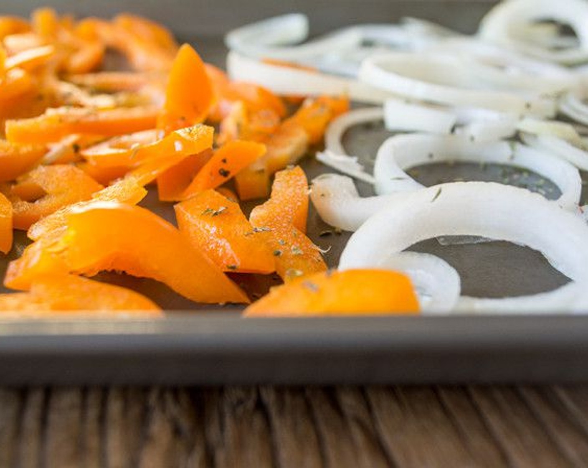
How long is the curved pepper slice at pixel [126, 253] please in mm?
59

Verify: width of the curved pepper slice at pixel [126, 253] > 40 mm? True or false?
False

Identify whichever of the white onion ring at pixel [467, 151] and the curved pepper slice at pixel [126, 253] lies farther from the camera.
white onion ring

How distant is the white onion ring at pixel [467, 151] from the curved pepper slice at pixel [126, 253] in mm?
155

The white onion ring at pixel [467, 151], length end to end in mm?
70

